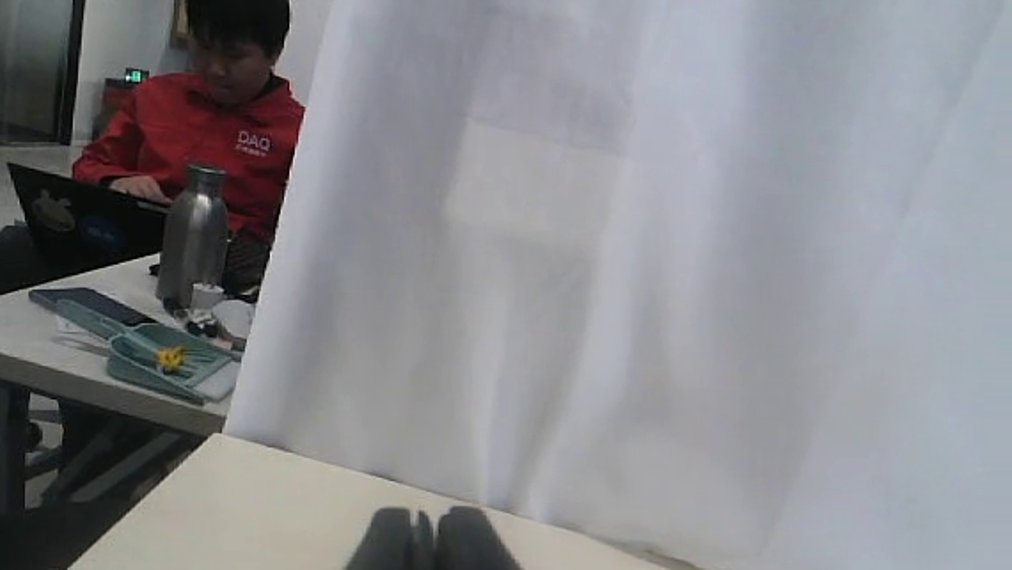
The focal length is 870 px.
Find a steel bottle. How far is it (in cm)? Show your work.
Pixel: (197, 231)
Edge pixels: (185, 317), (206, 166)
Size in the image = √((206 - 185)² + (317 - 166)²) = 152 px
Real size ≈ 17.7 cm
Depth = focal length × real size / size in the image = 870 × 17.7 / 152 = 101.3 cm
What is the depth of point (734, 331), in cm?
60.6
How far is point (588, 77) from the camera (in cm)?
57.4
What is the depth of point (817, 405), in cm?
61.4
